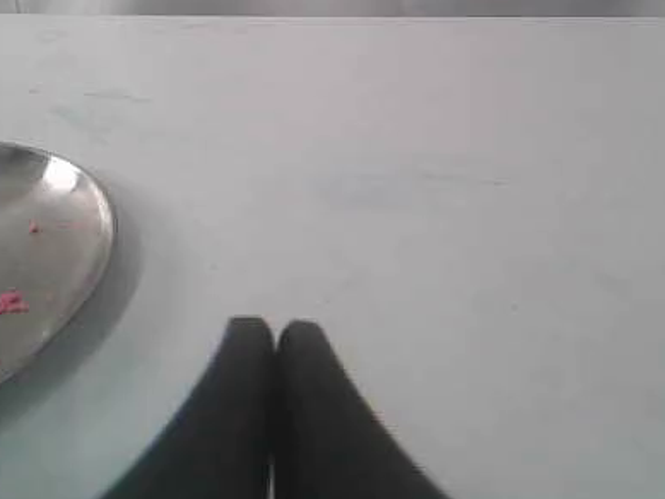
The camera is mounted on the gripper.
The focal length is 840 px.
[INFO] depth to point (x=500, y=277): 42.2 cm
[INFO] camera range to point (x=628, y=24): 67.2 cm
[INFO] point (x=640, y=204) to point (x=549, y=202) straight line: 4.6 cm
